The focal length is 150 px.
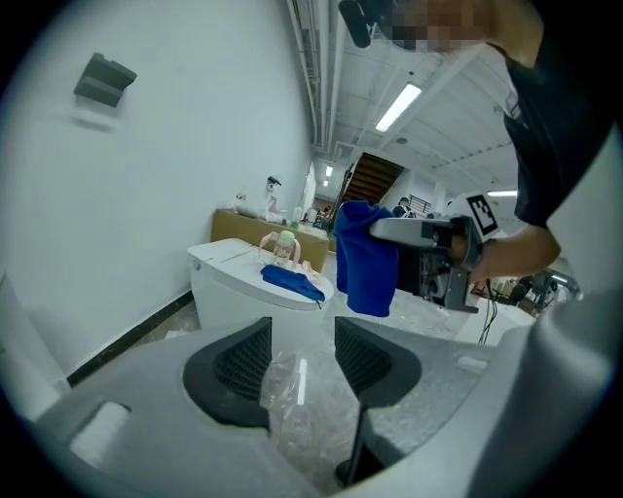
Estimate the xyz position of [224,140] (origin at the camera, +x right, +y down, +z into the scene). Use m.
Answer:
(-0.545, -0.701, 0.759)

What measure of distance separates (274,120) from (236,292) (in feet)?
5.612

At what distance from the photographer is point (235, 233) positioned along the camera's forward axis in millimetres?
915

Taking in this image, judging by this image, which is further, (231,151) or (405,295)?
(405,295)

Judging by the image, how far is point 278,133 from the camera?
1.485m

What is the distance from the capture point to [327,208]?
483.7 cm

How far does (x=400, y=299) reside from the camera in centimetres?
184.7

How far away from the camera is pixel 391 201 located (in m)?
3.694

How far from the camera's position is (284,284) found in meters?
0.568

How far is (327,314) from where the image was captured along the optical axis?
3.969 feet

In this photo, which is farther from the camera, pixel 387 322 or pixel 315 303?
pixel 387 322

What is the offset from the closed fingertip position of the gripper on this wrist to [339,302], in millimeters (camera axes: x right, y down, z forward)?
(312, 516, 1334)

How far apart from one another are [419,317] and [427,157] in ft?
11.134

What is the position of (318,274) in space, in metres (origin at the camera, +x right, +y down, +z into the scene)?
(0.057, 0.145, 0.780)

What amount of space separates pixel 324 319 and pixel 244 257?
83.4 cm

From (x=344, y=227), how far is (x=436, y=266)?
0.420 ft

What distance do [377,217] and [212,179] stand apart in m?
1.022

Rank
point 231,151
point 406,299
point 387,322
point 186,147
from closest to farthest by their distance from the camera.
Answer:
point 186,147, point 231,151, point 387,322, point 406,299

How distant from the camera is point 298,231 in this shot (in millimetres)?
895

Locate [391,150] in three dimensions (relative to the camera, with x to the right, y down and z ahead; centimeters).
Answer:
(195.1, -228.0, 279.7)

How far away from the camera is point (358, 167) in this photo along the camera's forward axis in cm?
366.2

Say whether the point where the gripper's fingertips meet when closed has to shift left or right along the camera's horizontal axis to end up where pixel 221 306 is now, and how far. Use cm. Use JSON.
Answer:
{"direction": "left", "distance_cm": 38.4}

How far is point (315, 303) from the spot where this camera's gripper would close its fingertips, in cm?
45.2

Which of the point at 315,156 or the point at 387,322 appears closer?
the point at 387,322

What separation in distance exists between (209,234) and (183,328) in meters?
0.635

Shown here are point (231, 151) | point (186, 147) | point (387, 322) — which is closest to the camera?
point (186, 147)

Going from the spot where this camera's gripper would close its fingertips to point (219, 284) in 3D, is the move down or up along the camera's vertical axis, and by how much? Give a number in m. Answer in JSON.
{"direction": "down", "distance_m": 0.095}
